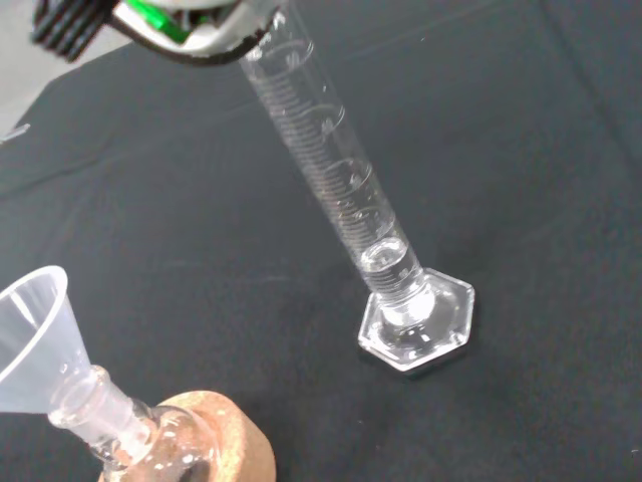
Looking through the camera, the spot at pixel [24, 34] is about 176.3 centimeters away.
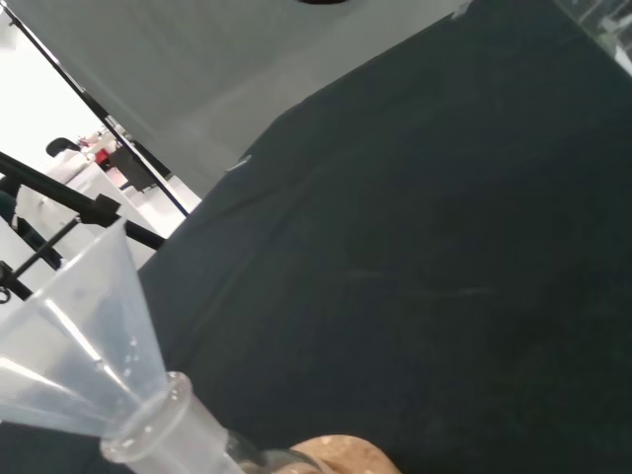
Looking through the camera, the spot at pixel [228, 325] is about 40.8 centimeters away.
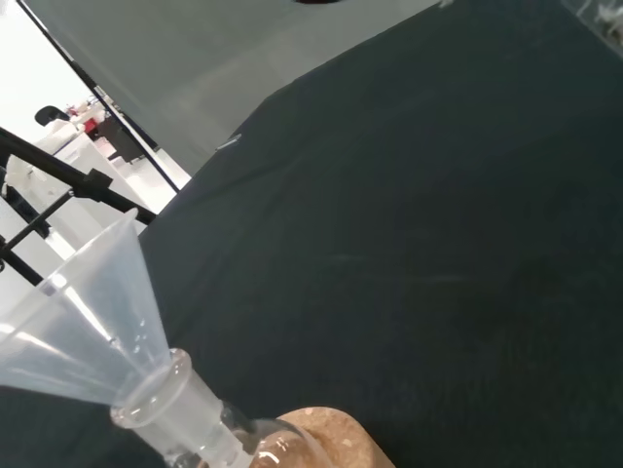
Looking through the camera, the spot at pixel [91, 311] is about 14.8 centimeters away.
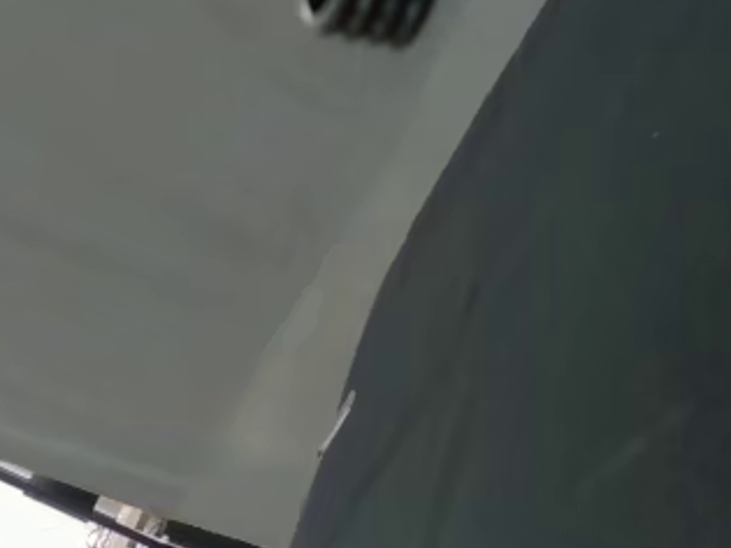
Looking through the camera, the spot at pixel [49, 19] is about 168.6 centimeters away.
